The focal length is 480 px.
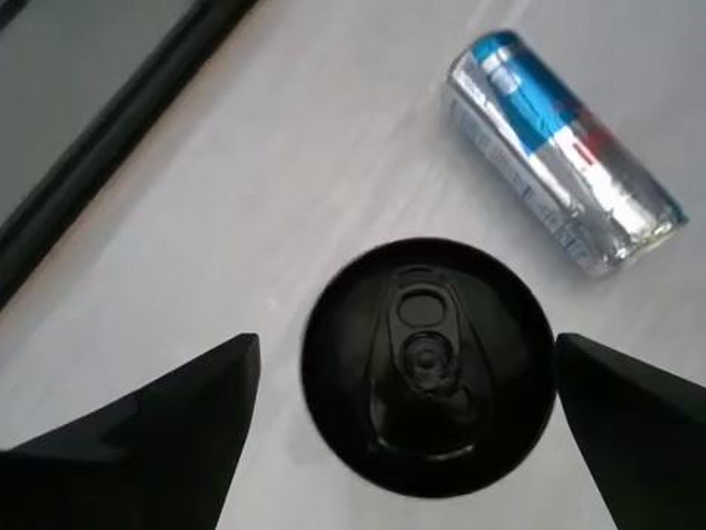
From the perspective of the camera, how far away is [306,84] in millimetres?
304

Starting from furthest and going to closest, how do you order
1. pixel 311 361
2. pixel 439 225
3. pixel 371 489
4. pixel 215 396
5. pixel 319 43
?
pixel 319 43 → pixel 439 225 → pixel 371 489 → pixel 311 361 → pixel 215 396

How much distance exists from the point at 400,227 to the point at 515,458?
192 mm

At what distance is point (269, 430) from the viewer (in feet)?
0.825

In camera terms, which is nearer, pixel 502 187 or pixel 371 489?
pixel 371 489

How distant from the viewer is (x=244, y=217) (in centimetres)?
28.4

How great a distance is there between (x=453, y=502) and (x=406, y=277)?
18.1 centimetres

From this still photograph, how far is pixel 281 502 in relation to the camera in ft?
0.794

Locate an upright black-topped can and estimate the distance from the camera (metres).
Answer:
(427, 365), 0.100 metres

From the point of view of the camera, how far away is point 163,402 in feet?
0.233

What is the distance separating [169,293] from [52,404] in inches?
3.41

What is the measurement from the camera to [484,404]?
9.7cm

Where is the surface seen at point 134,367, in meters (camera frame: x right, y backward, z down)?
(-0.121, -0.264, 0.057)

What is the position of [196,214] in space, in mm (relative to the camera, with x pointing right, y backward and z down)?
(-94, -286, -30)

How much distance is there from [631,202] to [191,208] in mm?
237

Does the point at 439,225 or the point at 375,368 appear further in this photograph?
the point at 439,225

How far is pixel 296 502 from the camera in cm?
24.2

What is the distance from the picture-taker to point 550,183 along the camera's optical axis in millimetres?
236
